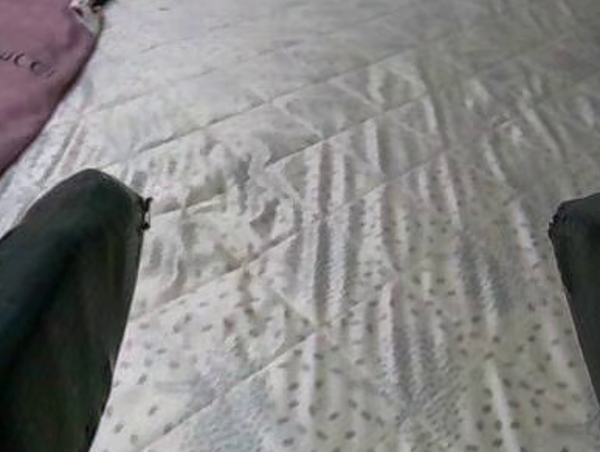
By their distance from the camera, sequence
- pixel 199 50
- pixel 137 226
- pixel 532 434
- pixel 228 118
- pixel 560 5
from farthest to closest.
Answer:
pixel 560 5 > pixel 199 50 > pixel 228 118 > pixel 532 434 > pixel 137 226

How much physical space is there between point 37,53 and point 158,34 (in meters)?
0.172

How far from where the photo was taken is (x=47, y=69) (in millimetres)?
750

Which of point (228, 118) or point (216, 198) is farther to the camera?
point (228, 118)

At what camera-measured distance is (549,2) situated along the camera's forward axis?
1061 millimetres

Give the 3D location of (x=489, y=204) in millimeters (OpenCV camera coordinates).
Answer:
(200, -23, 669)

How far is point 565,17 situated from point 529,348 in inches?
27.76

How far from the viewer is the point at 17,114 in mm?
684

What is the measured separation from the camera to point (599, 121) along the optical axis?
810 mm

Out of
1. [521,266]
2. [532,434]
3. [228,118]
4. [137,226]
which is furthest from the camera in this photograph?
[228,118]

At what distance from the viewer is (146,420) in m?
0.466

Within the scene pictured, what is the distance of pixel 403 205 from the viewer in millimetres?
657

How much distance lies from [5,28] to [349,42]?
46.4 centimetres

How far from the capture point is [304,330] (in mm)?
533

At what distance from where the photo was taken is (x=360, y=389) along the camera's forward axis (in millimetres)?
498

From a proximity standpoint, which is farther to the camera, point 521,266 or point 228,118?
point 228,118

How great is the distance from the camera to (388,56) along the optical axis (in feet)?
2.888

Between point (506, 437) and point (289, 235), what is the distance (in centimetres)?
25.6

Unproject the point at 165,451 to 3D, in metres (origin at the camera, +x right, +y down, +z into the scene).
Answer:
(-0.094, 0.156, 0.451)

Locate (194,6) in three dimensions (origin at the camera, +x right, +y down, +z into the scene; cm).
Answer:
(-16.0, -33.3, 94.1)

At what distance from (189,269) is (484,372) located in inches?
10.41

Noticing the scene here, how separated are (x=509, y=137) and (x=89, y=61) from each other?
0.540 metres

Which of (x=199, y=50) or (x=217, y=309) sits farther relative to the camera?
(x=199, y=50)
